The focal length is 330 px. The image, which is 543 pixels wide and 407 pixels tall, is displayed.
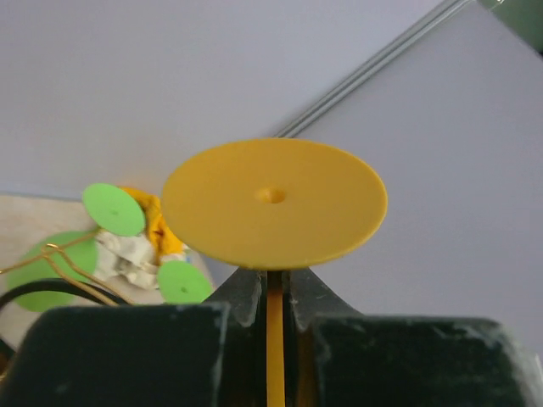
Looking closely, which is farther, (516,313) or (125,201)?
(516,313)

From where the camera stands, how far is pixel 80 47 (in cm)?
44.9

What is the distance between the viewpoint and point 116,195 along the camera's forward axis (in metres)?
0.39

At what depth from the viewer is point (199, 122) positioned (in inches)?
28.18

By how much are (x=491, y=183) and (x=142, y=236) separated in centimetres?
75.0

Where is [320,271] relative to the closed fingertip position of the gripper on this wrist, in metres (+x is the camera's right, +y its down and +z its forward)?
(0.112, 0.154, 0.697)

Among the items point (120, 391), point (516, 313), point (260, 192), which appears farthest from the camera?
point (516, 313)

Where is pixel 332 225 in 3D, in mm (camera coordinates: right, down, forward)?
(16, 6, 97)

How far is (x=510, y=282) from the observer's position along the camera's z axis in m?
0.68

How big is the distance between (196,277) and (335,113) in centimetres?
62.8

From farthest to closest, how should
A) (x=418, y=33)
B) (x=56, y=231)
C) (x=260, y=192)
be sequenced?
1. (x=418, y=33)
2. (x=56, y=231)
3. (x=260, y=192)

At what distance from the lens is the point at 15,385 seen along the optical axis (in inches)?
1.18

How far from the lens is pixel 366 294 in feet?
2.60

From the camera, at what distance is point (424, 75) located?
31.28 inches

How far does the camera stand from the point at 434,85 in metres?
0.78

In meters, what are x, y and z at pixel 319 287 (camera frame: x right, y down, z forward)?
(0.012, 0.023, 0.091)

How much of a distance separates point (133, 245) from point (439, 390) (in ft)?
2.26

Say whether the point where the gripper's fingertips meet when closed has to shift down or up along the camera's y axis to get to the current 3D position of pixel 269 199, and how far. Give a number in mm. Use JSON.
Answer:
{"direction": "up", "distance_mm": 21}

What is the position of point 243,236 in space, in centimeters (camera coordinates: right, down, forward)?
(-0.9, 0.9, 9.4)

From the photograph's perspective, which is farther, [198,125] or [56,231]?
[198,125]

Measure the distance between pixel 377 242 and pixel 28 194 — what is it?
0.73m

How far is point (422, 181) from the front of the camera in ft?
2.52

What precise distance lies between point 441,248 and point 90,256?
0.68 metres

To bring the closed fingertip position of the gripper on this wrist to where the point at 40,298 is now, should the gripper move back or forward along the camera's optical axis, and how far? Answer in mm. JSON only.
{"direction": "forward", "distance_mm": 255}

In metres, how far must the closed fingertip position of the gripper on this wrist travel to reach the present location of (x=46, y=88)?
0.50

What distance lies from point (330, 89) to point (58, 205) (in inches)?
26.87

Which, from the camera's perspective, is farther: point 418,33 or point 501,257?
point 418,33
